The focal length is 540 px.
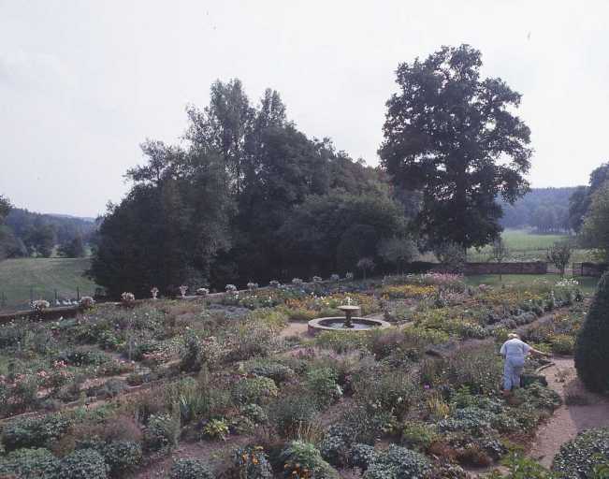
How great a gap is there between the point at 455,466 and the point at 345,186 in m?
34.0

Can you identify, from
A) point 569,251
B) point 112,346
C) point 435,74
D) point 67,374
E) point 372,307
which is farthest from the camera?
point 435,74

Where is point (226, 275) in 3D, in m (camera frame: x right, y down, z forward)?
(-4.55, 2.11, 31.55)

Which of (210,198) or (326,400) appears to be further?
(210,198)

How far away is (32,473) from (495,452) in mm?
4987

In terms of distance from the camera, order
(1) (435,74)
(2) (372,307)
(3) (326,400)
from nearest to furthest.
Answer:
(3) (326,400), (2) (372,307), (1) (435,74)

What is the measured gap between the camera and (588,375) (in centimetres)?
868

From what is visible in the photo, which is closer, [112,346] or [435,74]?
[112,346]

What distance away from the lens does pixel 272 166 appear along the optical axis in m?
35.4

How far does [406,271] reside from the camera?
29.3 m

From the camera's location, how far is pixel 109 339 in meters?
12.4

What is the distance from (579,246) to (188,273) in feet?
68.8

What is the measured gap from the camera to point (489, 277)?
28094 mm

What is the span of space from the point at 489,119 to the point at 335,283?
14.8 m

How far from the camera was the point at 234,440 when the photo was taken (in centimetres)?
658

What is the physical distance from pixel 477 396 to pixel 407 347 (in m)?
2.57

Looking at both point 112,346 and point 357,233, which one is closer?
point 112,346

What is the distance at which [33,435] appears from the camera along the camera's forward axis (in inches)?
253

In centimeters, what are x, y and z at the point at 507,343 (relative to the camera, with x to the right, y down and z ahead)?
(328, 168, 870)

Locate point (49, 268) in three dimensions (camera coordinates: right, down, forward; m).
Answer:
(-20.37, 2.28, 42.94)

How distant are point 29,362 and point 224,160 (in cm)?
2627

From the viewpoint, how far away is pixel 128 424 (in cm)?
623

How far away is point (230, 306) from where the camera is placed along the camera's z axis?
1783cm
